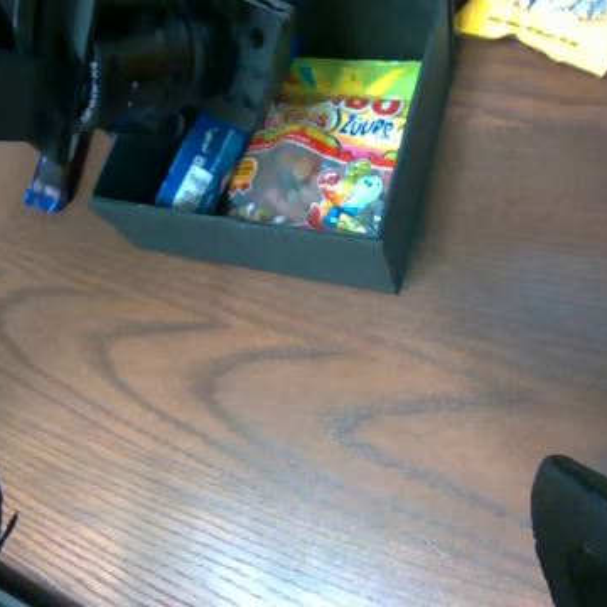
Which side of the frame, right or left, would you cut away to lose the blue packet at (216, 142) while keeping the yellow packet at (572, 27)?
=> left
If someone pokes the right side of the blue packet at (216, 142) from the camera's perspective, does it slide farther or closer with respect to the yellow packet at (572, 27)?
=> farther
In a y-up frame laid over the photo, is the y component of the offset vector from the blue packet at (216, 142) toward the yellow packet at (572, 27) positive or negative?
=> positive
